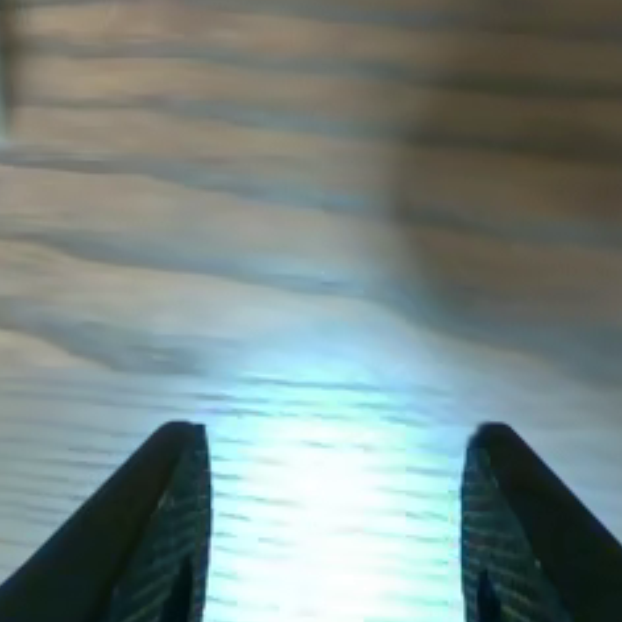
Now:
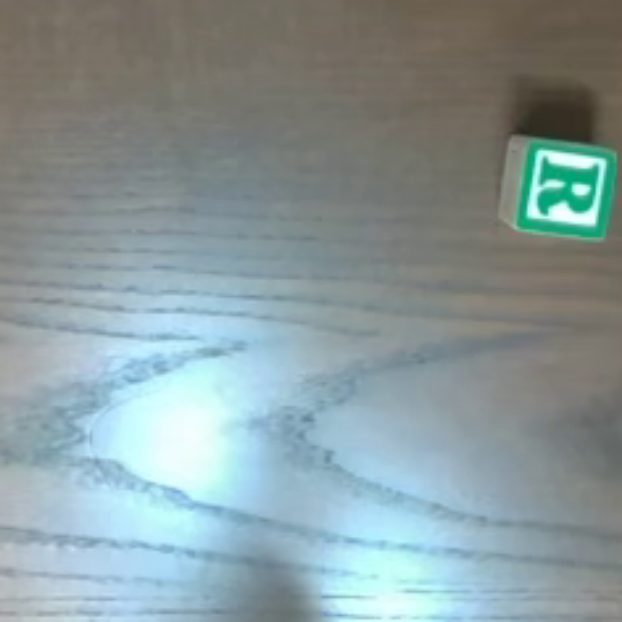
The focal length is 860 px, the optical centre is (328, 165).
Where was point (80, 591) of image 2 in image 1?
out of view
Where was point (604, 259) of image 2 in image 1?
out of view
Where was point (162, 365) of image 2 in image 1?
out of view
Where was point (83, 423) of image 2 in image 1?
out of view
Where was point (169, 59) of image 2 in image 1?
out of view
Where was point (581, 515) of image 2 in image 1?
out of view
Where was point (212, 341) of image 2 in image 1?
out of view
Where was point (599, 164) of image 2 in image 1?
out of view
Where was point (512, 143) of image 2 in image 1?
out of view
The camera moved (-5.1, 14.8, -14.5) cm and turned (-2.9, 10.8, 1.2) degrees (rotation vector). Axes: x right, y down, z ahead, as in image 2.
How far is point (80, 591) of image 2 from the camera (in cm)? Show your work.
Match in image 1: out of view, so can't triangulate
Estimated depth ≈ 32.3 cm
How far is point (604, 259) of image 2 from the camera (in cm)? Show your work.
Match in image 1: out of view, so can't triangulate
Estimated depth ≈ 30.8 cm
